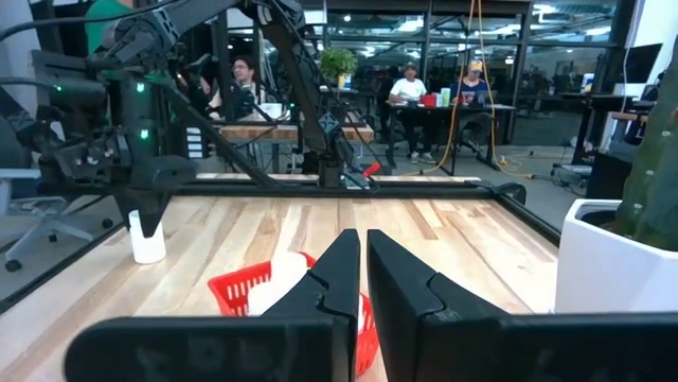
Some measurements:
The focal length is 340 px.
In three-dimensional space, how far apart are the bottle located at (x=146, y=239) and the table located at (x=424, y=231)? 43.4 cm
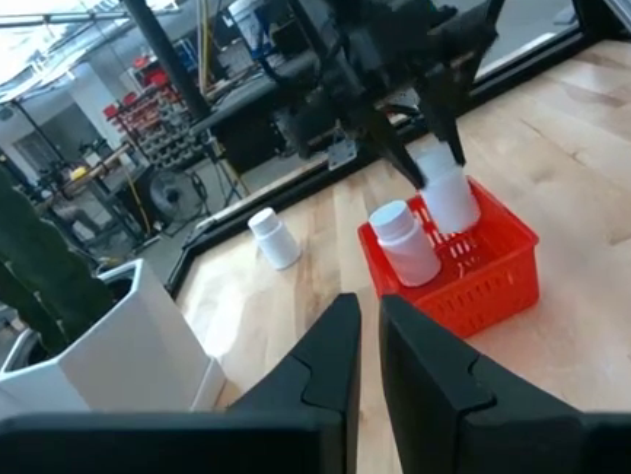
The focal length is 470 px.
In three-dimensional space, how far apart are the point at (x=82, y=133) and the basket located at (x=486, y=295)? 423.2 cm
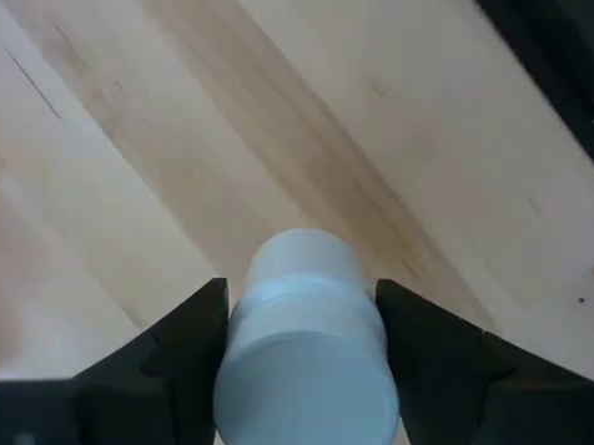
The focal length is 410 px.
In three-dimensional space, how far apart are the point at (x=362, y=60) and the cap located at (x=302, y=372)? 12.8 cm
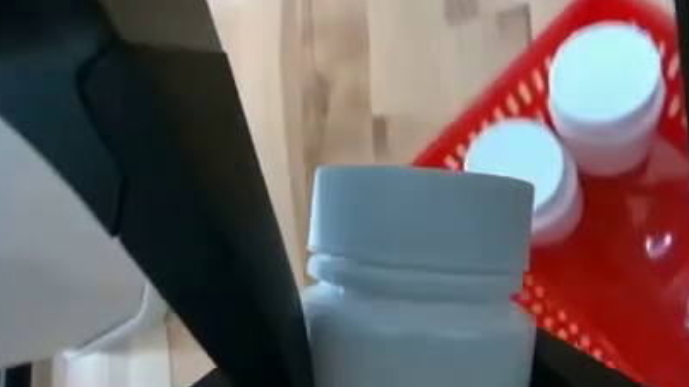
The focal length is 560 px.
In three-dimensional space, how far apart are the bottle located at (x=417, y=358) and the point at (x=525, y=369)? 1.8 cm
